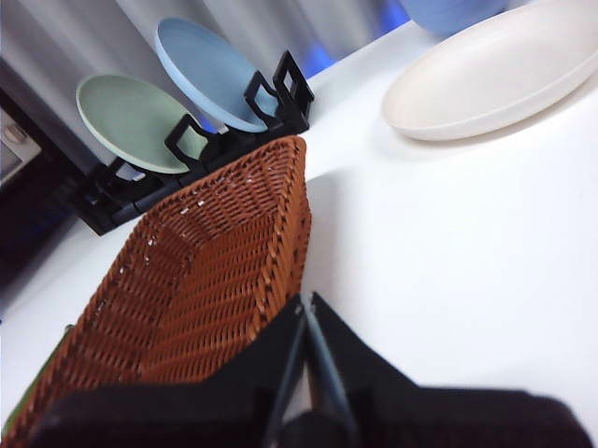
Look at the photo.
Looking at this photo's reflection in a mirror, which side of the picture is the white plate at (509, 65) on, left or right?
left
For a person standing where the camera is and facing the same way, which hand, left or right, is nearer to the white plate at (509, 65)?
right
